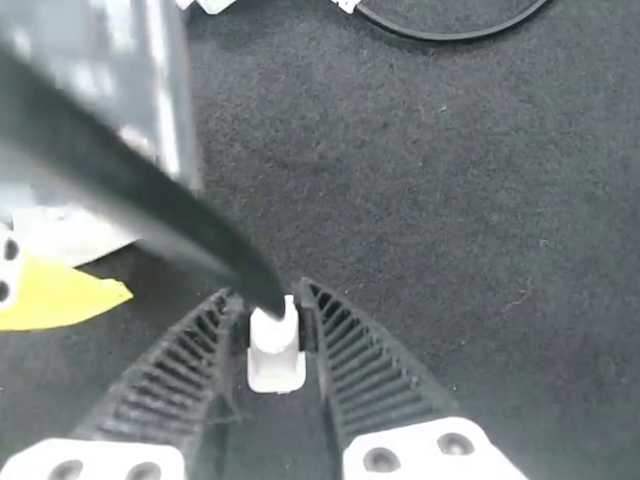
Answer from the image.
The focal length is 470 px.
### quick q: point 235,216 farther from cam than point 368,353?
Yes

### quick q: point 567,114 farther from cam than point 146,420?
Yes

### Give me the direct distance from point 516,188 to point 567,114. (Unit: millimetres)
Estimated: 36 mm.

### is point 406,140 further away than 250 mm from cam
No

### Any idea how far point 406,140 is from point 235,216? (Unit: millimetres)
Around 72 mm.

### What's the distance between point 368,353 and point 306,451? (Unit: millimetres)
About 82 mm.

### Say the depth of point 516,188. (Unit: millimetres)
The camera is 178 mm from point 516,188.

